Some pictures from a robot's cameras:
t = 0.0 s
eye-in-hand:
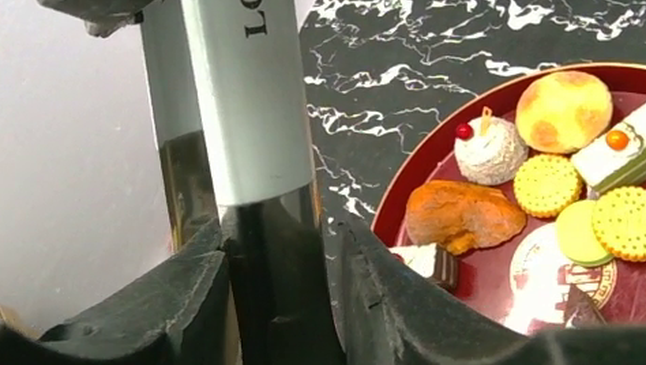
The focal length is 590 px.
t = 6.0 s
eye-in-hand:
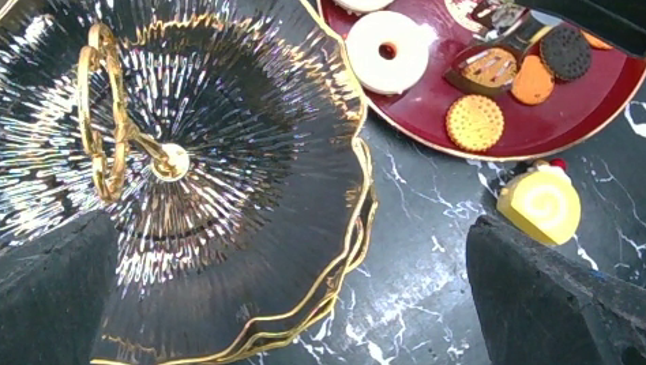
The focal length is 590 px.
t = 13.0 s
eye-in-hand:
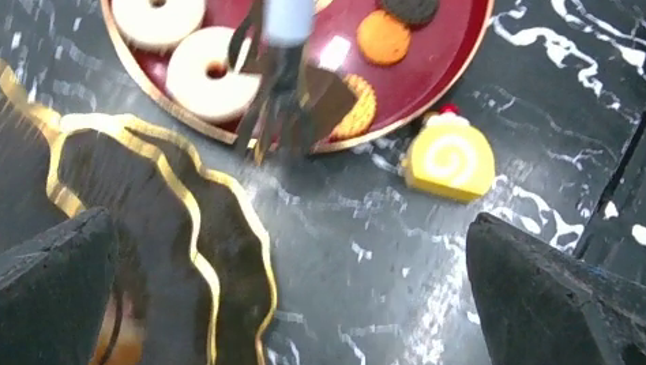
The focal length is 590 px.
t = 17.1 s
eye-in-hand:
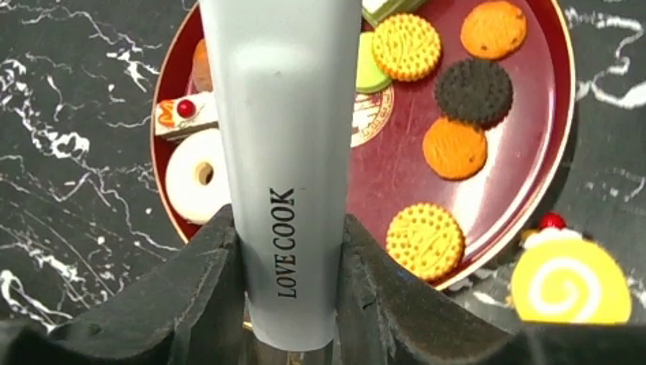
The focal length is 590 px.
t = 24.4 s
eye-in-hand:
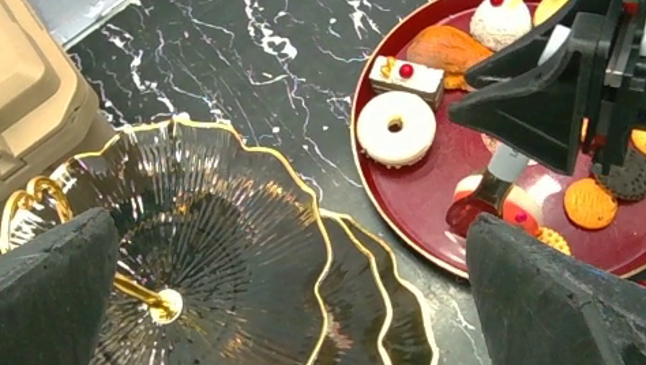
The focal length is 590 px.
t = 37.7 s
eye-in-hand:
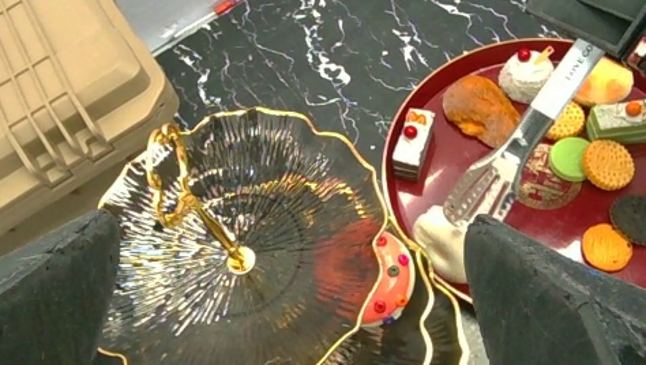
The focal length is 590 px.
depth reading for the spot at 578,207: 22 inches.
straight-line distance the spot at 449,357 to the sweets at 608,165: 9 inches.
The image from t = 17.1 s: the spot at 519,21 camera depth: 16 inches.
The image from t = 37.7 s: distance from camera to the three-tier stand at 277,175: 13 inches.
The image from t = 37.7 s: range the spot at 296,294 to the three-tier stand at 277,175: 3 inches.
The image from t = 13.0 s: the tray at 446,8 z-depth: 18 inches.
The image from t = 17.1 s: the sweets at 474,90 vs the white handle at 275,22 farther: The sweets.
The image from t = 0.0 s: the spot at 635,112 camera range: 15 inches.
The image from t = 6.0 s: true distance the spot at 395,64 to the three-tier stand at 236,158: 10 inches.
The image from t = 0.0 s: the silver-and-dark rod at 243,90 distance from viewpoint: 4 inches.
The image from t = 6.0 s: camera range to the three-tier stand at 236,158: 10 inches.
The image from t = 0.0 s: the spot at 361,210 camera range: 22 inches.
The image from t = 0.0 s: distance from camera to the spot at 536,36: 20 inches.
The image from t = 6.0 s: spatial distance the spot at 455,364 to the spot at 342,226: 12 inches.
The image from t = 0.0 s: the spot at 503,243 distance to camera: 18 inches.
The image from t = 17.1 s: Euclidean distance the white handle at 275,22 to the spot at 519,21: 14 inches.
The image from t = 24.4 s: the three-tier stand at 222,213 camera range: 11 inches.
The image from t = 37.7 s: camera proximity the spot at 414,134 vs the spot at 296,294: The spot at 296,294.
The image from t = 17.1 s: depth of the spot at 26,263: 19 inches.
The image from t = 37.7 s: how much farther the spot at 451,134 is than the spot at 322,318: 13 inches.
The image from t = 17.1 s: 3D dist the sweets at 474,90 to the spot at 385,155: 3 inches.
